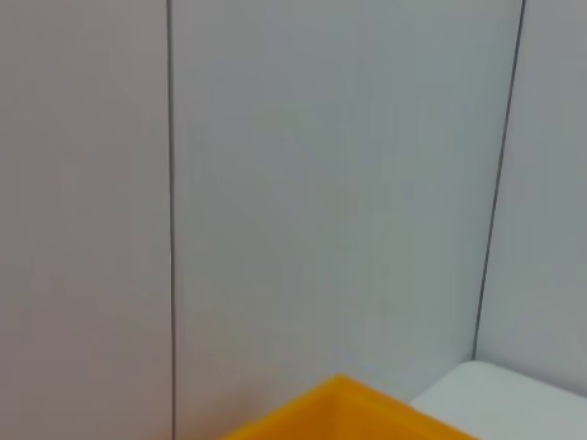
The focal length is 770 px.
Find the depth of the point at (204, 439). Tell me briefly. Somewhere near 0.451 m.
Find the distance between the point at (197, 254) and the camera. Tell me briefly. 0.407 m.
farther from camera: the point at (559, 14) than the point at (202, 368)? yes
